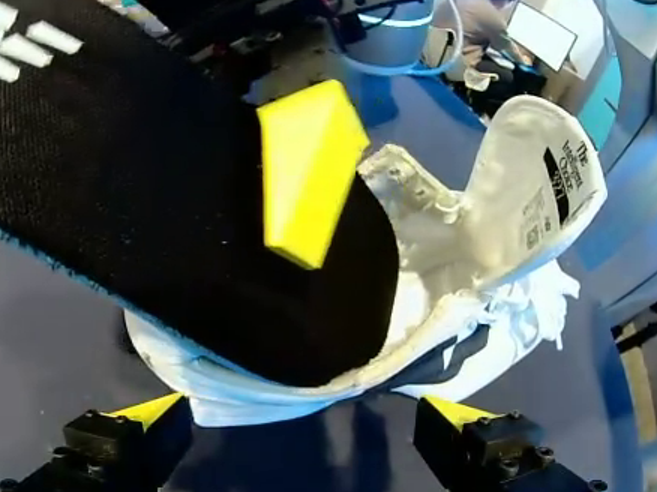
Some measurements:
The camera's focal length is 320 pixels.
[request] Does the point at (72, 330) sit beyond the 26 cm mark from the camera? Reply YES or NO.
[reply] NO
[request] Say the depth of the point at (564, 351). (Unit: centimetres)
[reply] 22.5 cm
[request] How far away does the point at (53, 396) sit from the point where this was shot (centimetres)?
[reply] 13.8 cm
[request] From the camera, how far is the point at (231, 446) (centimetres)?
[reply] 15.3 cm
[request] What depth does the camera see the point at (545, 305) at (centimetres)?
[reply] 15.0 cm
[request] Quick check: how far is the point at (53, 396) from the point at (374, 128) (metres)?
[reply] 0.403 m
